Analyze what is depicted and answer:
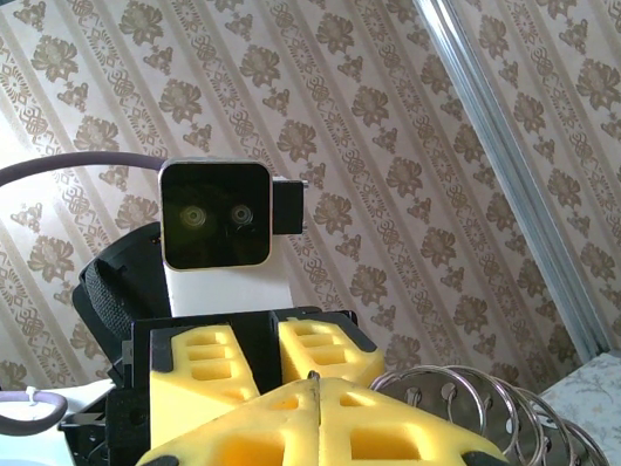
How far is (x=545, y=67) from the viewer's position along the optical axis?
656 mm

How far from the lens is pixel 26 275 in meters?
0.69

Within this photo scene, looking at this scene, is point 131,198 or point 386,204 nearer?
point 131,198

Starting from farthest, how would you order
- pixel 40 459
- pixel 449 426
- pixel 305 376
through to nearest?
pixel 40 459 > pixel 305 376 > pixel 449 426

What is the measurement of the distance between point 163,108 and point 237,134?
122 millimetres

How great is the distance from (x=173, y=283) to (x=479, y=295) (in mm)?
731

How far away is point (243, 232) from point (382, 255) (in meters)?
0.62

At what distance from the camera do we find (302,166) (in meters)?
0.76

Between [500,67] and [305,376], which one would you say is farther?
[500,67]

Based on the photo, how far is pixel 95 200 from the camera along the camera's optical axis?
707mm

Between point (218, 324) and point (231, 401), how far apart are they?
0.07 meters

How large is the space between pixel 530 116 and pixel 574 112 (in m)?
0.09

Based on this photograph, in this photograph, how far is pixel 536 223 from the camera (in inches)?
31.76

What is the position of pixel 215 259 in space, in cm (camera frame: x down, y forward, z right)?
(1.0, 18.3, -3.8)

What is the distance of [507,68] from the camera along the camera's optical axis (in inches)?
28.52

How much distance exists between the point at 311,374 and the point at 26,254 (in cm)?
71.0

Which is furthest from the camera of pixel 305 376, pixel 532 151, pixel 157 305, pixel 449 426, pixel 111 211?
pixel 532 151

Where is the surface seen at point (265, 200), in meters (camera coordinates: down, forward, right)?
(-0.013, 0.184, -0.018)

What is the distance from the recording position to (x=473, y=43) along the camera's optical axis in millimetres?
767

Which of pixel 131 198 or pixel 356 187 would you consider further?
pixel 356 187

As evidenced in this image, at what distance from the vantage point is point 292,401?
8.1 centimetres

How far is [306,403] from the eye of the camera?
0.08 metres

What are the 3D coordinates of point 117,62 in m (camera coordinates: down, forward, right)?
(-0.267, 0.710, -0.302)
